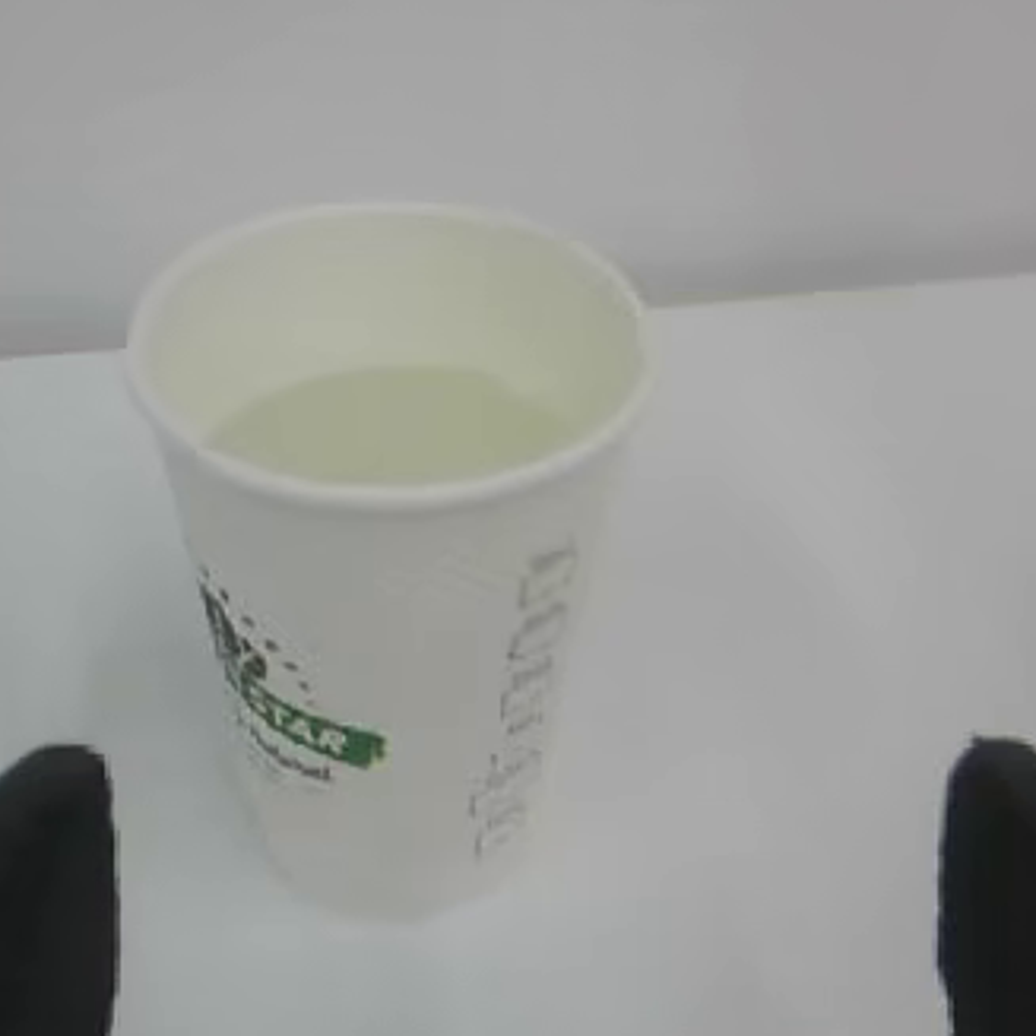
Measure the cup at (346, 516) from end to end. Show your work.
Actual span ≈ 12.2 cm
Edge pixels: (263, 827), (429, 206)
Span in pixels = sqrt((429 - 263)^2 + (827 - 206)^2) = 643 px
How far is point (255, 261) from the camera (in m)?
0.278
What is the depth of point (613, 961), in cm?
30.1
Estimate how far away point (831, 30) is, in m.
0.461
